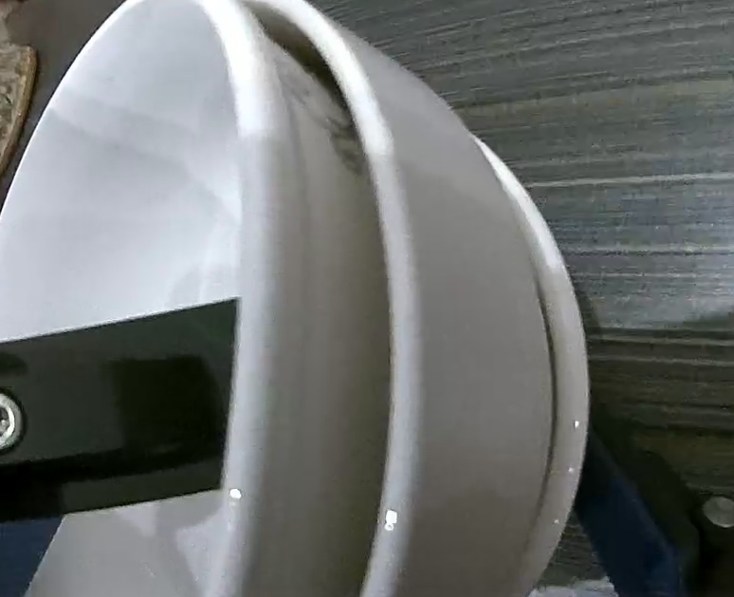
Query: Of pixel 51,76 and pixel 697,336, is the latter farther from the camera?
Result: No
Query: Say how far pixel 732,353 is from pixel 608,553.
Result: That's roughly 5.0 centimetres.
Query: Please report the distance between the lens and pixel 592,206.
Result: About 12.8 centimetres.
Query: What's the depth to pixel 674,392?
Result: The depth is 11.2 centimetres.
